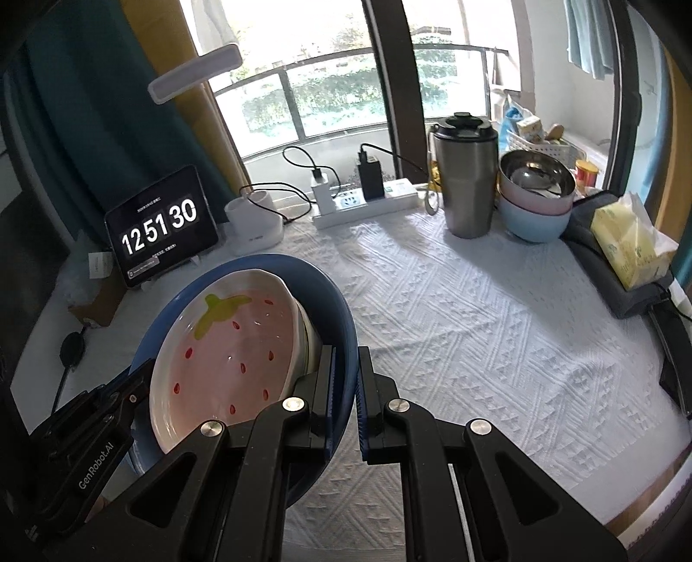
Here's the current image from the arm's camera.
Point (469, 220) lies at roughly 33.6 cm from the camera.
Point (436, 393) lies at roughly 22.5 cm from the camera.
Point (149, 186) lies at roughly 41.5 cm from the camera.
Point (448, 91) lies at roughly 155.9 cm from the camera.
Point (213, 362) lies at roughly 16.8 cm from the camera.
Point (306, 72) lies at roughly 142.5 cm from the camera.
